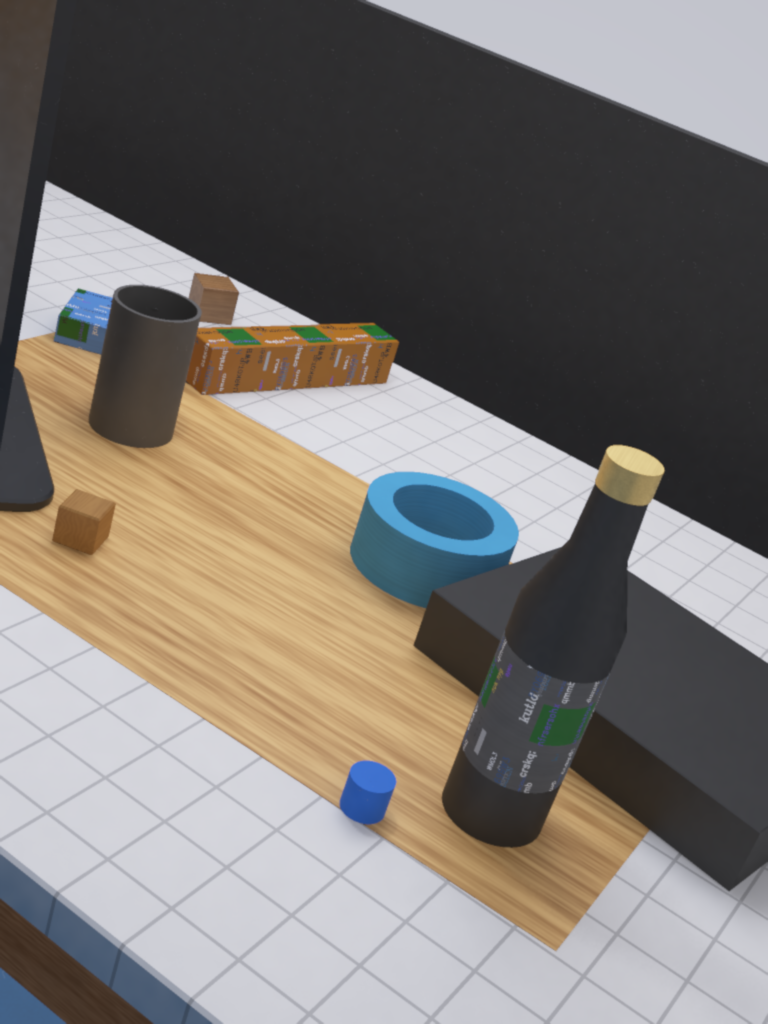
The straight-line distance between the cylinder at [367, 792] and the bottle at [552, 664] is 12 cm.
For the cube at [83, 522] versus the cylinder at [367, 792], closer to the camera is the cylinder.
The depth at the bottle at [552, 664] is 71 cm.
Of the spot at [319, 390] and the spot at [474, 515], the one with the larger depth is the spot at [319, 390].
Measured from the camera, the spot at [736, 637] is 106 cm away.
By my estimate, the spot at [368, 807] is 75 cm from the camera.
In terms of distance to the camera, between the spot at [701, 338] and the spot at [733, 695] the larger belongs to the spot at [701, 338].
A straight line from the spot at [257, 389] to the cube at [83, 522] would be 33 cm long.
